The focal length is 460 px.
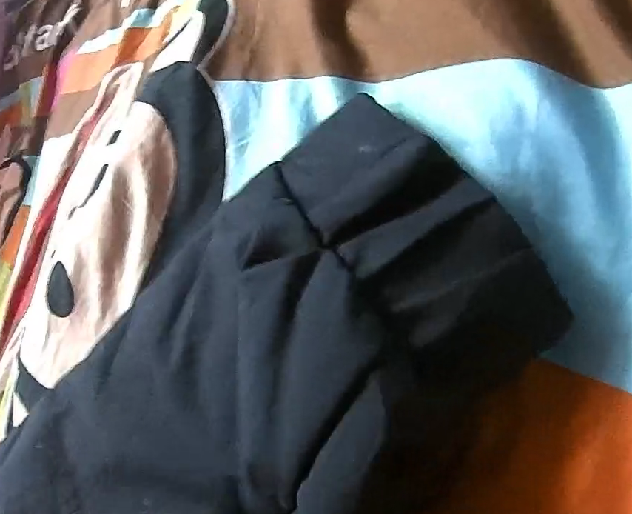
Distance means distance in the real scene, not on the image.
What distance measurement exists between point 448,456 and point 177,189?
17.7 centimetres

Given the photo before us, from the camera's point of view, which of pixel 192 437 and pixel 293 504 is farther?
pixel 192 437

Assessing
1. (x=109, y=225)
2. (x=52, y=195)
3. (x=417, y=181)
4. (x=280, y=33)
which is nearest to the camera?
(x=417, y=181)

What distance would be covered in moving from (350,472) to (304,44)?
0.571 ft

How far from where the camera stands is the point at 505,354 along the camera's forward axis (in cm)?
10.0

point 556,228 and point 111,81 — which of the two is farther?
point 111,81

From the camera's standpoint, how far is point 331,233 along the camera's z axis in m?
0.113

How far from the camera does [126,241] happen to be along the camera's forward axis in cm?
22.5

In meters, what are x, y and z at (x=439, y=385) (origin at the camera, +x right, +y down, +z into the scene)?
(0.028, 0.028, 0.097)

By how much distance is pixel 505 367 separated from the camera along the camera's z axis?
101mm

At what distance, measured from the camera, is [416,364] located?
9.6 cm

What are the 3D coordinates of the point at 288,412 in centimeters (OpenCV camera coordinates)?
(-0.6, 3.5, 9.8)

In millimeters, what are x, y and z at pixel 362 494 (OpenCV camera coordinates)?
(10, 50, 86)

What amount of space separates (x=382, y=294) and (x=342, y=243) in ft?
0.057

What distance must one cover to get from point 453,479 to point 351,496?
3.6cm

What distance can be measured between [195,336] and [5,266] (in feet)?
1.780

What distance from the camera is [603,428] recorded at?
0.291ft

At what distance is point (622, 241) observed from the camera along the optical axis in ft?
0.327

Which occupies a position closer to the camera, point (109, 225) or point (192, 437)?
point (192, 437)

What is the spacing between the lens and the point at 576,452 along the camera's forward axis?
90 mm

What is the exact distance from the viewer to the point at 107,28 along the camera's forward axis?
0.461m

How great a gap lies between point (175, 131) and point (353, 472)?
20.2cm

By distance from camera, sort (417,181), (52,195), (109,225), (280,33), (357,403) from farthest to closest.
1. (52,195)
2. (109,225)
3. (280,33)
4. (417,181)
5. (357,403)
